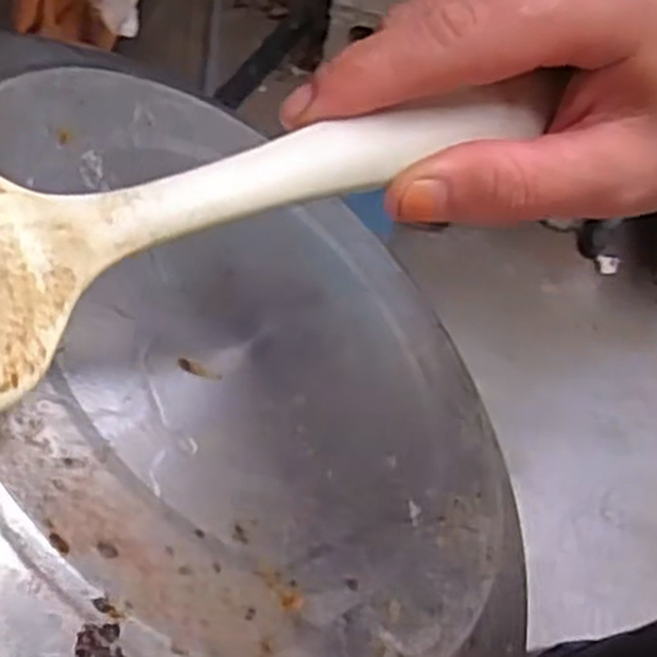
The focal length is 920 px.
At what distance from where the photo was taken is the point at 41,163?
9.70 inches

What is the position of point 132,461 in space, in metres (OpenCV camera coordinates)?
(-0.046, 0.031, 0.211)

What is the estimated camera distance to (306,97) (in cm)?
21.7

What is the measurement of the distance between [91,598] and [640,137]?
0.544 ft

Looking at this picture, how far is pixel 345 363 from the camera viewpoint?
299 mm

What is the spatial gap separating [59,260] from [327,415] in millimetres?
108

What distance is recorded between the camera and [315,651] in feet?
0.710

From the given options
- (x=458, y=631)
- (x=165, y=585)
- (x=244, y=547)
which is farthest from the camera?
(x=458, y=631)

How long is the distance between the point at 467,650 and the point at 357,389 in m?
0.083

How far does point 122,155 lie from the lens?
10.68 inches

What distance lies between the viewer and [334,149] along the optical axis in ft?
0.708

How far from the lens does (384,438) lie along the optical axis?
287 millimetres

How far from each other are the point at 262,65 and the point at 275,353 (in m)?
1.519

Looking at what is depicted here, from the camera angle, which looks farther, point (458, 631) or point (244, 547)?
point (458, 631)

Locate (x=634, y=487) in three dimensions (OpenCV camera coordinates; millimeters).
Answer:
(476, 249, 1482)

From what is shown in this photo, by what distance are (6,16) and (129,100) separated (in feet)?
3.904

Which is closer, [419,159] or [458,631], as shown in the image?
[419,159]

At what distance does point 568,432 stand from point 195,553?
1.349m

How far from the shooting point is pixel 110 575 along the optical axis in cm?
18.9

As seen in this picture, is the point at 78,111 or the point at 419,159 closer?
the point at 419,159

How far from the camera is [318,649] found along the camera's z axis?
0.715 feet

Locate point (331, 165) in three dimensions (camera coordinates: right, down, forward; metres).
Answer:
(0.000, -0.038, 0.214)

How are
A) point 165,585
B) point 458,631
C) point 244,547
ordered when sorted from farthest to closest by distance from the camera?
point 458,631 → point 244,547 → point 165,585
